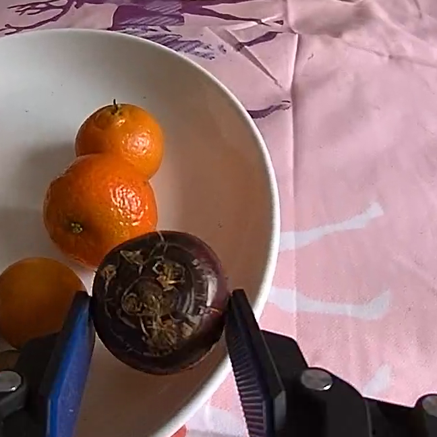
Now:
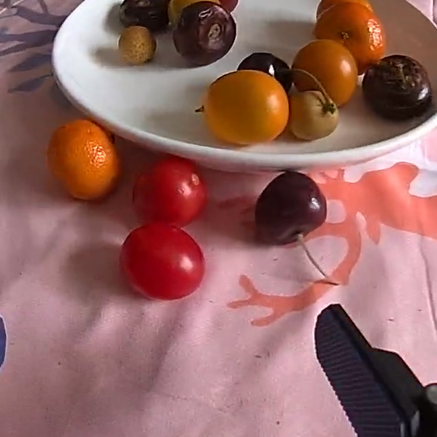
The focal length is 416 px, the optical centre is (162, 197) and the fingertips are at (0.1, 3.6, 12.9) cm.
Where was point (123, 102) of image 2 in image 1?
out of view
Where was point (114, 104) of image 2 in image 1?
out of view
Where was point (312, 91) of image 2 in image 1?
[6, 349]
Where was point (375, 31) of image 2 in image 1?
[129, 207]
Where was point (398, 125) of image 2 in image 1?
[152, 375]
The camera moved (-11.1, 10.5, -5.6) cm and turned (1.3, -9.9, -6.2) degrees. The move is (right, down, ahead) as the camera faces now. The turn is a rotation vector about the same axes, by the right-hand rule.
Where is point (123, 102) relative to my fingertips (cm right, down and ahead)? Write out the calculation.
Same point in image 1: out of view, so can't triangulate
Depth by eye ≈ 23.2 cm
Right of the camera = (x − centre x) × depth ÷ focal length = (123 − 162) × 23.2 ÷ 416 = -2.2 cm
Down from the camera = (y − centre y) × depth ÷ focal length = (102 − 197) × 23.2 ÷ 416 = -5.3 cm
From the fingertips = (right, down, depth) − fingertips = (-2.2, -5.3, 23.2) − (0.1, 3.6, 12.9) = (-2.3, -8.9, 10.3) cm
Would the fingertips close on that exact spot? no
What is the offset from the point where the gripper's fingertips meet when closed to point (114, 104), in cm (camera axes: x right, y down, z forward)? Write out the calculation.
Same point in image 1: out of view, so can't triangulate
Depth by eye ≈ 22.9 cm
Right of the camera = (x − centre x) × depth ÷ focal length = (114 − 162) × 22.9 ÷ 416 = -2.6 cm
Down from the camera = (y − centre y) × depth ÷ focal length = (104 − 197) × 22.9 ÷ 416 = -5.1 cm
From the fingertips = (right, down, depth) − fingertips = (-2.6, -5.1, 22.9) − (0.1, 3.6, 12.9) = (-2.7, -8.7, 10.0) cm
Would the fingertips close on that exact spot? no
